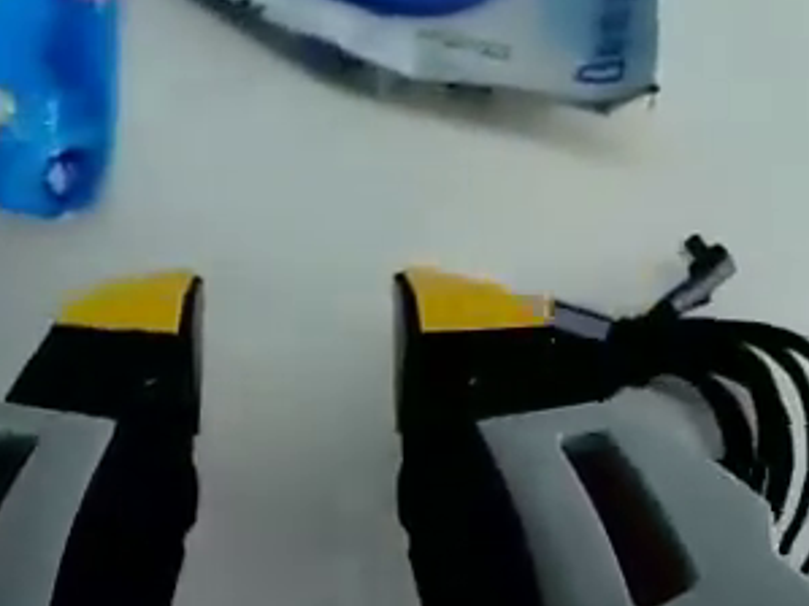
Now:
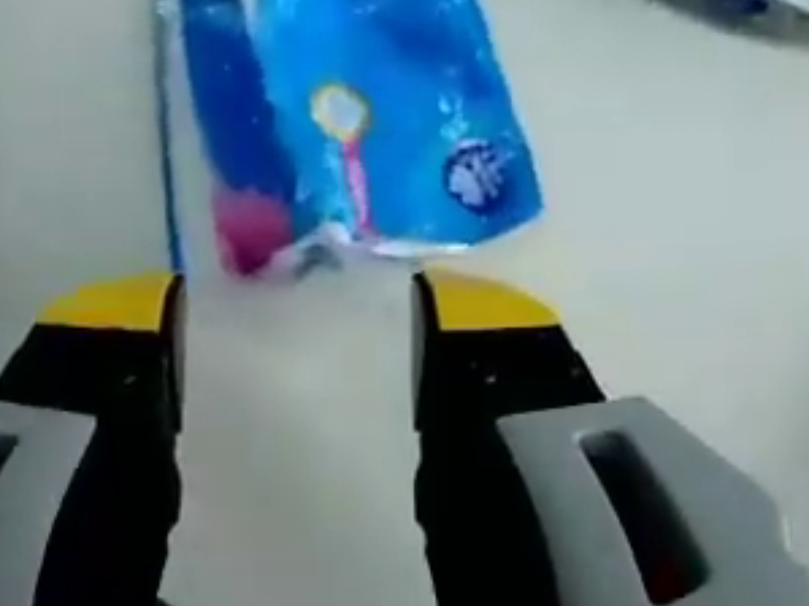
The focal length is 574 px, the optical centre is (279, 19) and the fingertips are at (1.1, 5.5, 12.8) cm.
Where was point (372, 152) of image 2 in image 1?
[3, 140]
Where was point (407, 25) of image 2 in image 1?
[58, 50]
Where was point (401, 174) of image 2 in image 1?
[16, 160]
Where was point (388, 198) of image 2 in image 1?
[0, 174]
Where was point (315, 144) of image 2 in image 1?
out of view
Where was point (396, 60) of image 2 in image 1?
[42, 77]
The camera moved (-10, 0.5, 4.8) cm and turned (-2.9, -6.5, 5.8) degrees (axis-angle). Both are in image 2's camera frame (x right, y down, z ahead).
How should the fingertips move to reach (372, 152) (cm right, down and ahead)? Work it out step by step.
In image 1: (3, 140)
Lens distortion: too large to triangulate
Estimated depth ≈ 15.1 cm
Right of the camera = (x − centre x) × depth ÷ focal length = (372 − 279) × 15.1 ÷ 574 = 2.4 cm
Down from the camera = (y − centre y) × depth ÷ focal length = (152 − 19) × 15.1 ÷ 574 = 3.5 cm
From the fingertips = (right, down, depth) − fingertips = (2.4, 3.5, 15.1) − (1.1, 5.5, 12.8) = (1.3, -2.0, 2.3) cm
Is that point where the fingertips would close? no
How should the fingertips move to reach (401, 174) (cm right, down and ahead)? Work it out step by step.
In image 1: (16, 160)
Lens distortion: too large to triangulate
Estimated depth ≈ 14.7 cm
Right of the camera ≈ 3.3 cm
Down from the camera ≈ 4.2 cm
From the fingertips = (right, down, depth) − fingertips = (3.3, 4.2, 14.7) − (1.1, 5.5, 12.8) = (2.2, -1.3, 1.9) cm
Is that point where the fingertips would close? no
